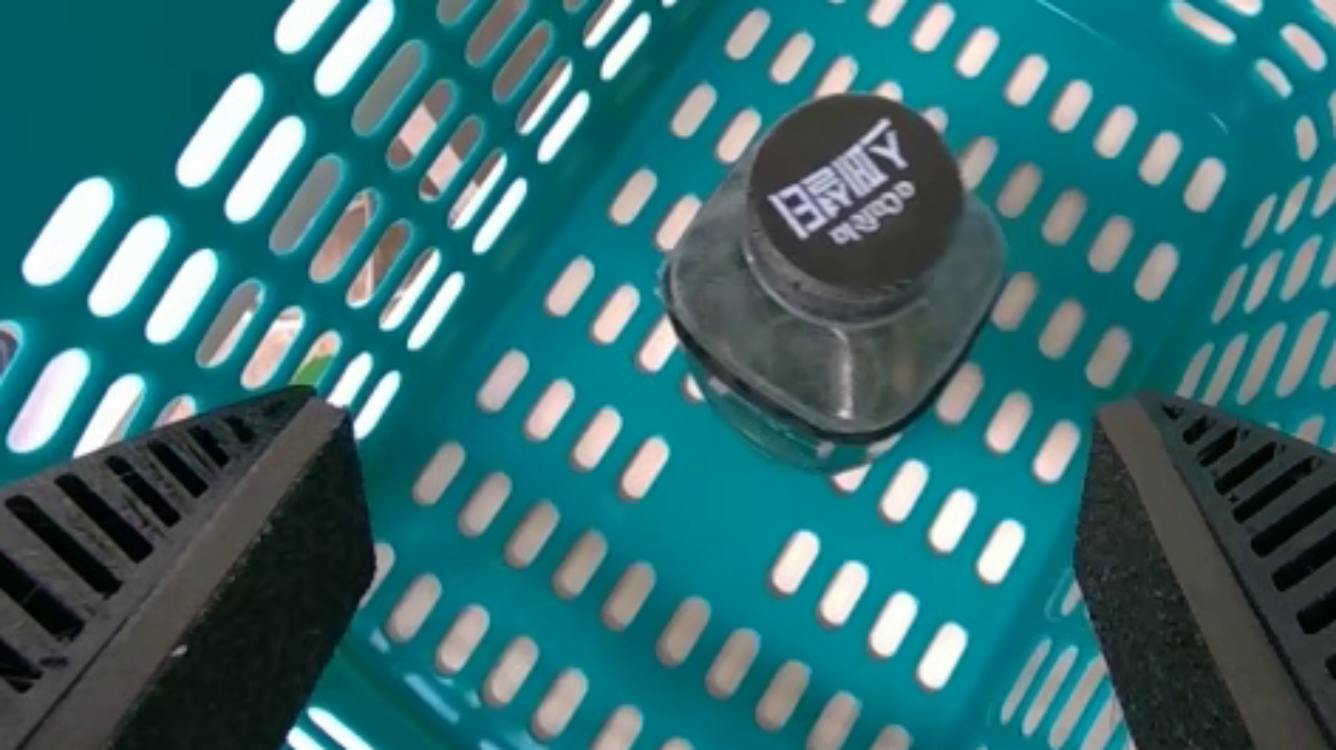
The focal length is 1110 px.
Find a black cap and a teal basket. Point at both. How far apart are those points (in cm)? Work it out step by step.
Black cap: at (850, 176), depth ≈ 19.8 cm
Teal basket: at (335, 63), depth ≈ 24.3 cm
Offset across the image ≈ 11.6 cm
Depth offset = 24.3 − 19.8 = 4.5 cm
Straight-line distance = √(offset across the image² + depth offset²) = √(11.6² + 4.5²) = 12.4 cm
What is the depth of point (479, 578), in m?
0.340
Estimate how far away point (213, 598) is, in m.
0.085
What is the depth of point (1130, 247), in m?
0.374
